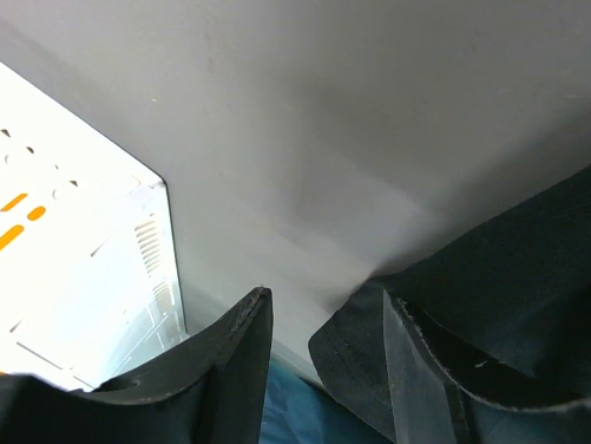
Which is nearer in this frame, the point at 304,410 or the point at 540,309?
the point at 540,309

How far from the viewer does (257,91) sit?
117 mm

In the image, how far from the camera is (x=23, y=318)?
0.162m

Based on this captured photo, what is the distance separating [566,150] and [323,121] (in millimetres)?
53

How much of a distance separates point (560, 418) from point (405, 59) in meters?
0.066

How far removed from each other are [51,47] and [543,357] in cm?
18.2

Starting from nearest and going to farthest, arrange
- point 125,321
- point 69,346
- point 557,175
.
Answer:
point 557,175, point 69,346, point 125,321

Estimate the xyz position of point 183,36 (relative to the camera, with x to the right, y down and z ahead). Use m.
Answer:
(-0.028, -0.047, 0.119)

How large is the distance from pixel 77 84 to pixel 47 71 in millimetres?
18

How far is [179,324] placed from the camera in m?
0.378

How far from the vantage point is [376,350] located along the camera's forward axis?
17.6 cm

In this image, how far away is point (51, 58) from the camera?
0.564 ft

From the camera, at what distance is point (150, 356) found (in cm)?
35.4

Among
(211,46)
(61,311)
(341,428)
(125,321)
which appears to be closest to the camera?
(211,46)

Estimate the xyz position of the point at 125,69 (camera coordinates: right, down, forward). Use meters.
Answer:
(-0.052, -0.047, 0.147)

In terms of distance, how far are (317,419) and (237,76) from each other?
0.237m

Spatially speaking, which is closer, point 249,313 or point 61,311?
point 249,313

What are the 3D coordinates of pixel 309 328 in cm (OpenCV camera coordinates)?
(0.7, 5.2, 22.4)

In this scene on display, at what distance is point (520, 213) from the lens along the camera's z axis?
0.297 ft

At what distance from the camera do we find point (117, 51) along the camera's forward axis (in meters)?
0.142

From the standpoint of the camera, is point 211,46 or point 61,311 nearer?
point 211,46

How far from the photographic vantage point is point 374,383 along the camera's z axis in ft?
0.644

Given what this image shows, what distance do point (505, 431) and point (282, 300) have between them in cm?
17.3
